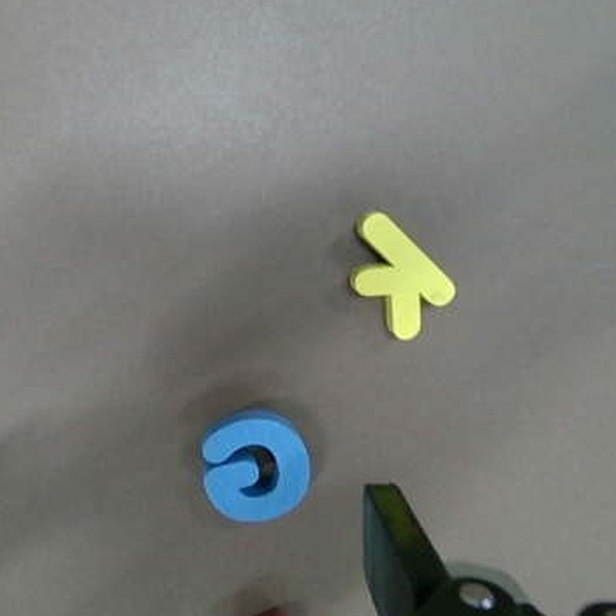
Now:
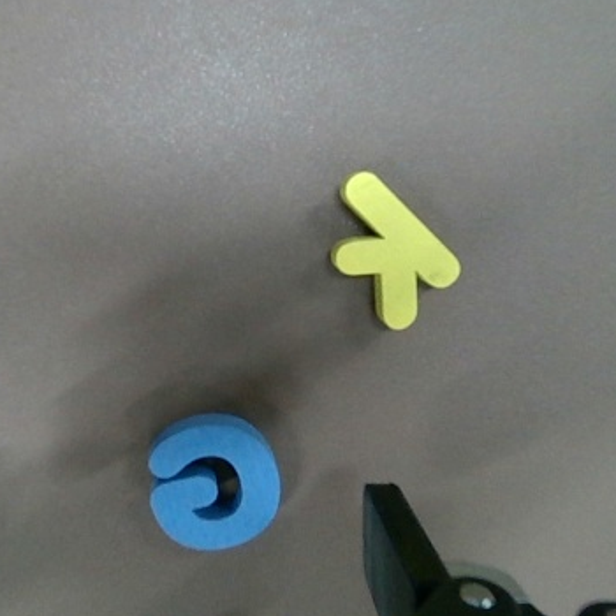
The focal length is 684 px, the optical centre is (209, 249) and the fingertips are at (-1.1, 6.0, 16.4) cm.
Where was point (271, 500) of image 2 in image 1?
[303, 481]
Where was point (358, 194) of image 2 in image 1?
[372, 231]
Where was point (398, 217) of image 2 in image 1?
[405, 249]
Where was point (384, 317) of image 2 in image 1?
[394, 329]
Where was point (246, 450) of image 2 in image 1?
[282, 440]
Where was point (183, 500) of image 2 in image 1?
[231, 481]
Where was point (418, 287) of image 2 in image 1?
[421, 305]
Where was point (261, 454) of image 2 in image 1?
[294, 443]
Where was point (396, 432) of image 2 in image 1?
[404, 424]
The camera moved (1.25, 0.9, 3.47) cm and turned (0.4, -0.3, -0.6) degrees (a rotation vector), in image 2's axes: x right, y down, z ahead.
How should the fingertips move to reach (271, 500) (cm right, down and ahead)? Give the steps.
Match in image 1: (303, 481)
Lens distortion: small
Corrected for the turn = (303, 481) rotated by (-0.4, 0.3, 0.6) degrees = (304, 488)
Parallax in x = 304 - 271 = 33 px
Pixels from centre = 304 - 209 = 95 px
Depth = (focal length * move right - pixels from centre * move ahead) / parallax = (684 * 1.25 - 95 * 3.47) / 33 = (855 - 329.65) / 33 = 525.35 / 33 = 15.9 cm
Right of the camera = (x - centre x) * depth / focal length = (271 - 209) * 15.9 / 684 = 1.4 cm
Down from the camera = (y - centre y) * depth / focal length = (500 - 249) * 15.9 / 684 = 5.8 cm
From the fingertips = (right, down, depth) - fingertips = (1.4, 5.8, 15.9) - (-1.1, 6.0, 16.4) = (2.5, -0.2, -0.5) cm
Is that point where the fingertips would close? maybe
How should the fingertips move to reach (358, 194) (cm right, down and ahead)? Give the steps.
Match in image 1: (372, 231)
Lens distortion: small
Corrected for the turn = (372, 231) rotated by (-0.4, 0.3, 0.6) degrees = (376, 237)
Parallax in y = 237 - 194 = 43 px
Pixels from centre = 237 - 249 = -12 px
Depth = (focal length * move down - pixels from centre * move ahead) / parallax = (684 * 0.9 - (-12) * 3.47) / 43 = (615.6 - (-41.64)) / 43 = 657.24 / 43 = 15.3 cm
Right of the camera = (x - centre x) * depth / focal length = (358 - 209) * 15.3 / 684 = 3.3 cm
Down from the camera = (y - centre y) * depth / focal length = (194 - 249) * 15.3 / 684 = -1.2 cm
From the fingertips = (right, down, depth) - fingertips = (3.3, -1.2, 15.3) - (-1.1, 6.0, 16.4) = (4.4, -7.2, -1.1) cm
Is that point where the fingertips would close? no
